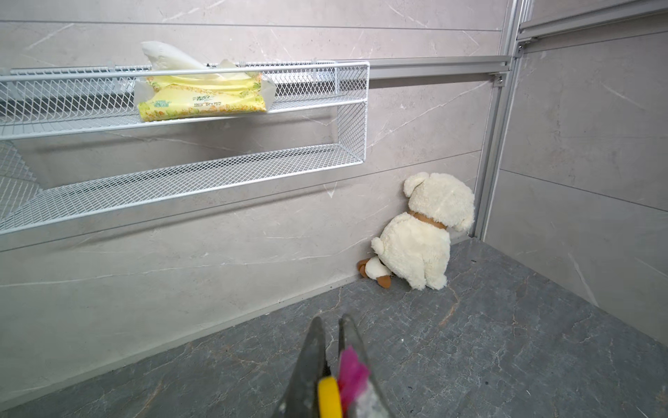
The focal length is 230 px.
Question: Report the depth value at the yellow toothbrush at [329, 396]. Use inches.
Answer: Somewhere near 2 inches.

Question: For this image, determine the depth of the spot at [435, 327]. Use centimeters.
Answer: Its depth is about 43 centimeters.

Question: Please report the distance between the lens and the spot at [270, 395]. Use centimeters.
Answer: 35 centimeters or so.

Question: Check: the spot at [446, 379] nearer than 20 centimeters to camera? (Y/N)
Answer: N

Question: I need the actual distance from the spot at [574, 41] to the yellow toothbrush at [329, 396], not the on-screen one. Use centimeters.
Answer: Around 69 centimeters, point to point.

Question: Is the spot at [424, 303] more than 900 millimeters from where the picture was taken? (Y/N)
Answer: N

